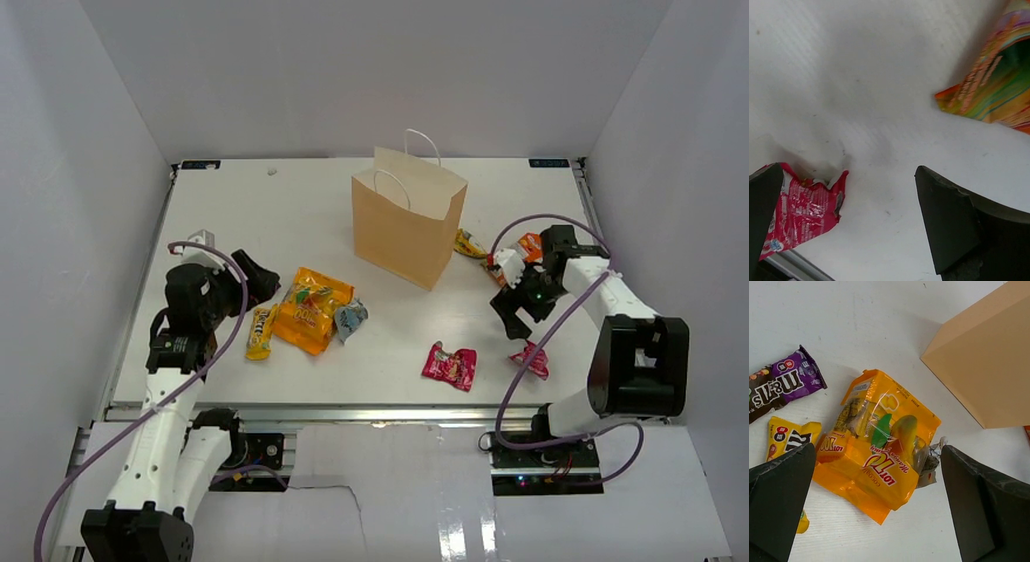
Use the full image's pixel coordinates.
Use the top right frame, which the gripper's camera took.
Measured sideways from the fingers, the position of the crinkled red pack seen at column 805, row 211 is 3.6 centimeters left.
